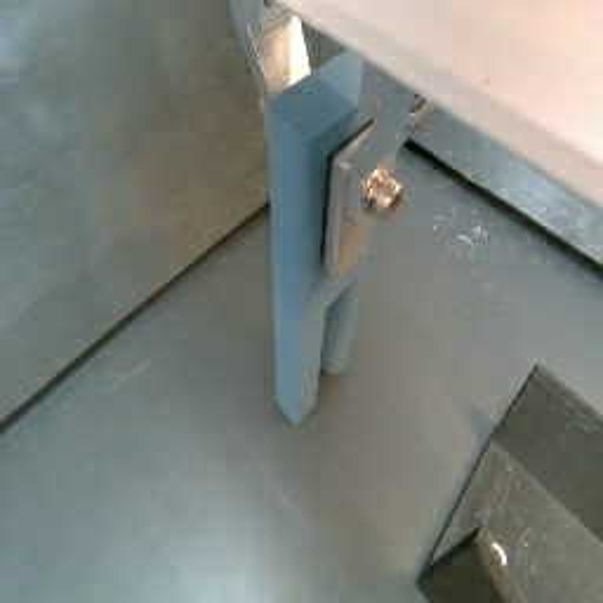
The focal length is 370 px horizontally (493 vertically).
Query: What's the difference between how far the surface at 429,295 is and how far the surface at 215,557 is from the camera, in inches?
Result: 3.1 in.
Query: How far back from the lens is the surface at 149,458, in inches?
Result: 8.4 in.
Query: Please determine how far apart the surface at 385,375 and the surface at 149,458 are. Measure in inches.
Result: 5.9 in.
Query: Quick one: depth of the surface at 213,194, in inches?
Result: 11.0 in.
Query: Can you tell how far the surface at 502,491 is from the camera, in inches?
Result: 7.8 in.
Query: Depth reading at the surface at 385,375, in inches?
Result: 9.4 in.
Query: Give the 3D distance separating the surface at 429,295 and the surface at 502,491. Measure in inches.
Result: 4.3 in.
